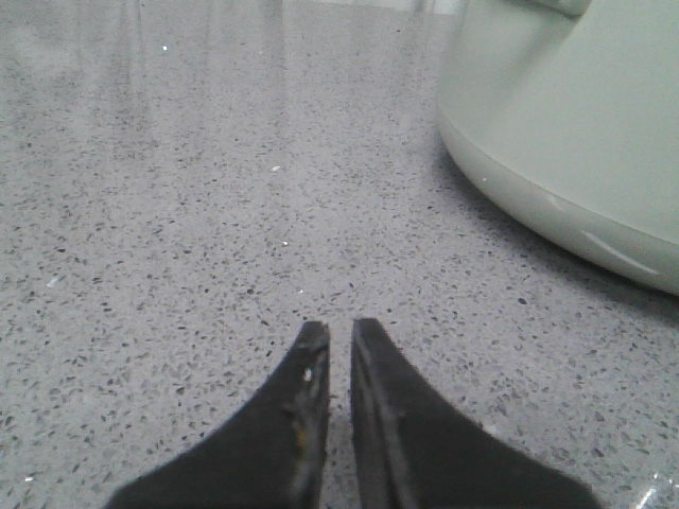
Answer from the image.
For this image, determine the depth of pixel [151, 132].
29.2cm.

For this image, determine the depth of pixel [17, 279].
18.8cm.

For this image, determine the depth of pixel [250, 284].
19.7cm.

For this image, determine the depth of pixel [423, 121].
34.5cm.

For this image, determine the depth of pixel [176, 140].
28.7cm.

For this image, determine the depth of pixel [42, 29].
42.0cm.

